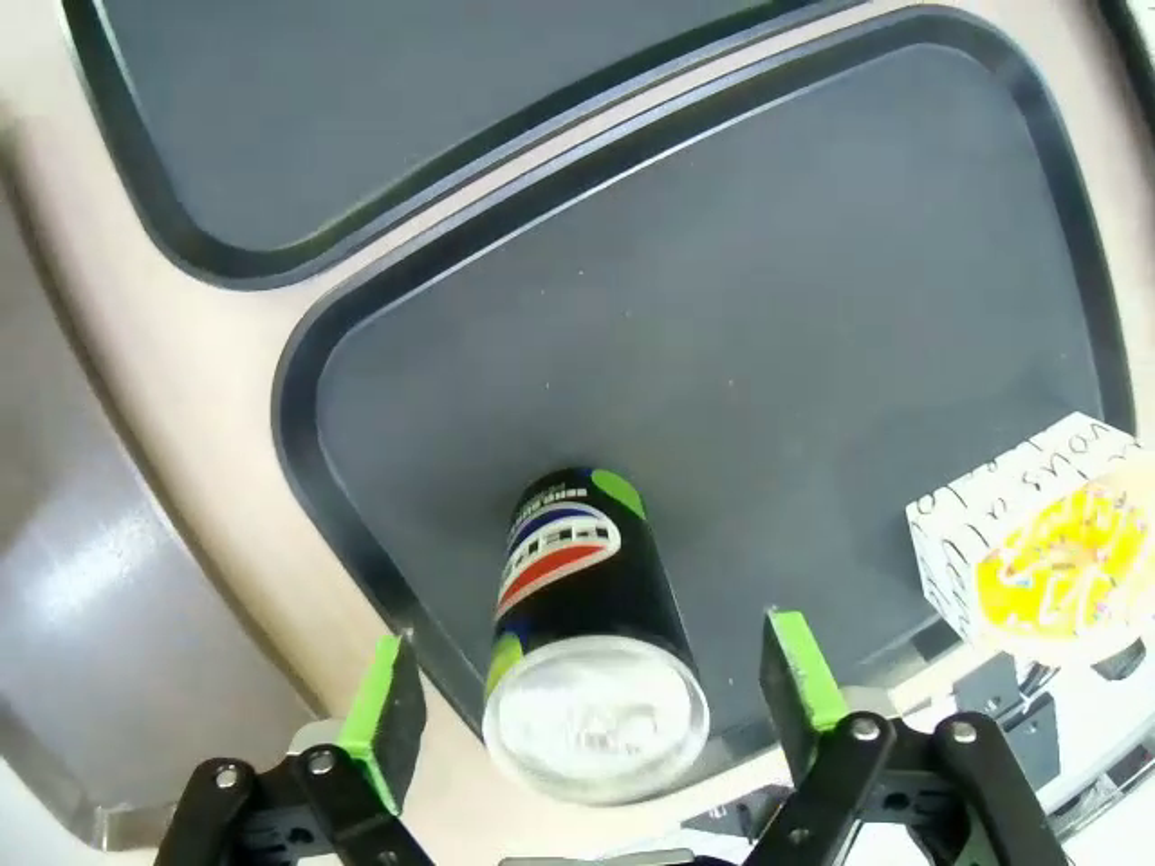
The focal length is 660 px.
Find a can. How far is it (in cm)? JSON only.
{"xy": [596, 720], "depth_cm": 13.9}
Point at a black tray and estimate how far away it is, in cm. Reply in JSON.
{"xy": [807, 289], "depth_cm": 22.4}
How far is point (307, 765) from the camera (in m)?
0.10
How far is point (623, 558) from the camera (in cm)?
17.0
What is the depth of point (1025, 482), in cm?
22.5
